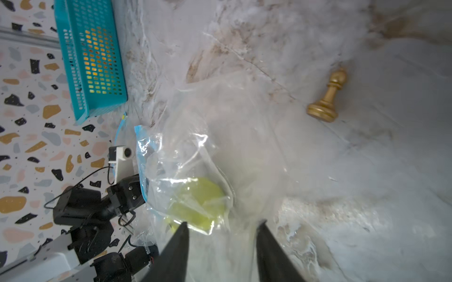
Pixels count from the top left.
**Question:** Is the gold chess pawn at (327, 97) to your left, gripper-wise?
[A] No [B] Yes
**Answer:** A

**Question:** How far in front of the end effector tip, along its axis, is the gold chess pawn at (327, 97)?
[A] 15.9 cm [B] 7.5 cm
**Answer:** B

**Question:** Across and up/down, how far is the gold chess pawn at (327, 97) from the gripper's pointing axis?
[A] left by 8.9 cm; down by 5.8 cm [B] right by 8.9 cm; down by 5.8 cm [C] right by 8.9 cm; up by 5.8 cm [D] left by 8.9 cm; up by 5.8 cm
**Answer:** C

